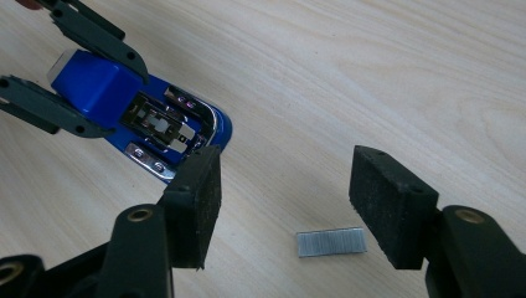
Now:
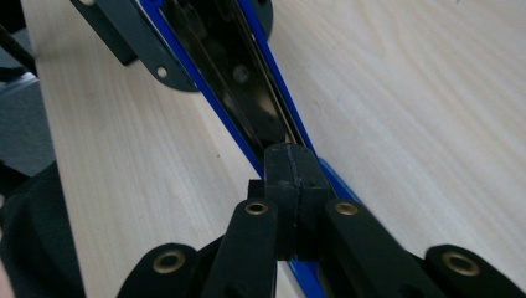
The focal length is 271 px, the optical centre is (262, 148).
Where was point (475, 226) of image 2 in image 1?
[214, 42]
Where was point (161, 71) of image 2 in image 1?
moved
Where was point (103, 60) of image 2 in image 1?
out of view
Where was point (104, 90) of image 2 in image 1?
out of view
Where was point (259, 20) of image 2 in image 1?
moved
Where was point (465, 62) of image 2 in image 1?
out of view
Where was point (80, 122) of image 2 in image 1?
out of view
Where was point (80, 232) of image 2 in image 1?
out of view
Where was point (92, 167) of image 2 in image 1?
out of view
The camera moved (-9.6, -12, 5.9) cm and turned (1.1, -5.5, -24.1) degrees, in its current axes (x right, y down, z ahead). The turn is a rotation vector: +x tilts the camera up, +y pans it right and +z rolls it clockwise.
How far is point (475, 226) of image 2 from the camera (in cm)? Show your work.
In image 1: (214, 42)
Lens distortion: small
Corrected for the turn = (214, 42) rotated by (-1.1, 5.5, 24.1) degrees = (286, 43)
Shift in x = 286 - 475 = -189 px
Pixels from centre = 286 - 262 = 24 px
Depth = (focal length · move right - pixels from centre · move ahead) / shift = (271 · (-9.6) - 24 · 5.9) / (-189) = (-2601.6 - 141.6) / (-189) = -2743.2 / (-189) = 14.5 cm
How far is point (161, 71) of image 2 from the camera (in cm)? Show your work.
In image 1: it moved, so can't triangulate
Estimated depth ≈ 8.2 cm
